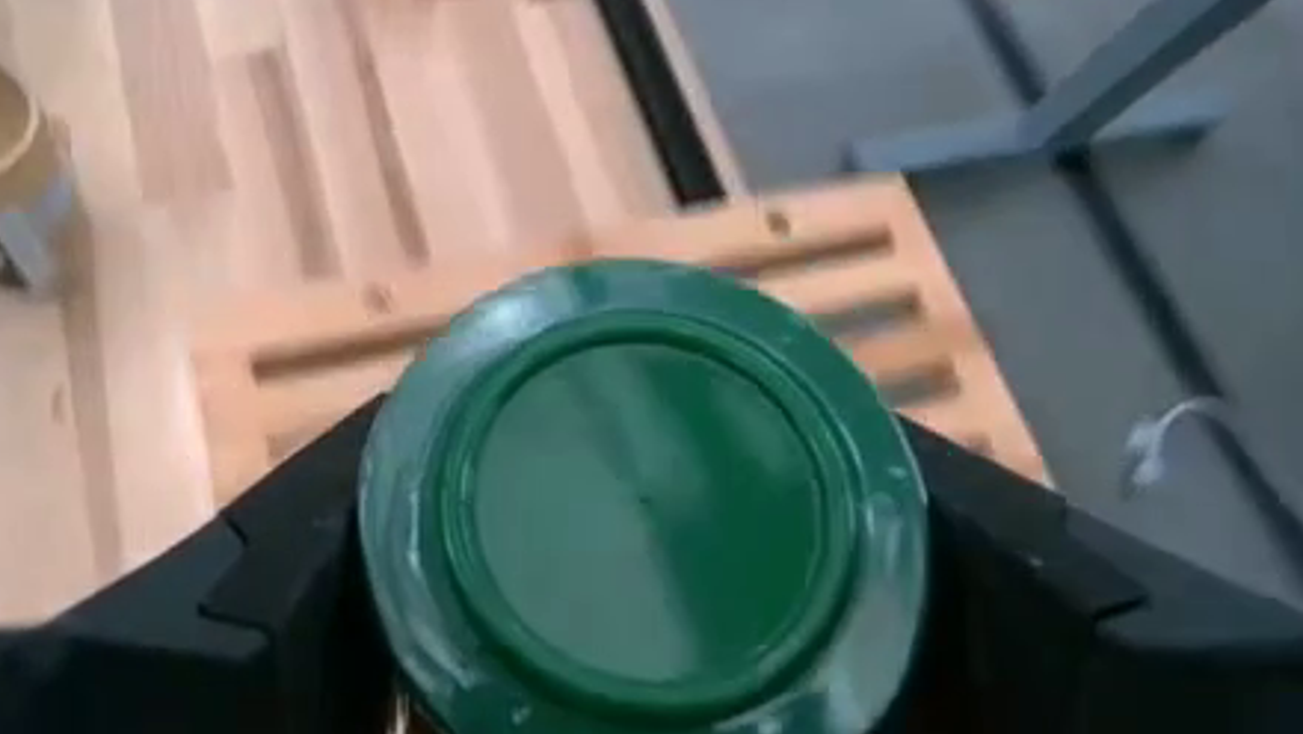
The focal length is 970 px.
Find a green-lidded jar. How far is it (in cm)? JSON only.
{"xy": [650, 534], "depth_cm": 7.1}
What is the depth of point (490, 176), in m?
0.516
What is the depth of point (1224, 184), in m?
1.591
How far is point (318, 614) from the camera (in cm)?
6.9
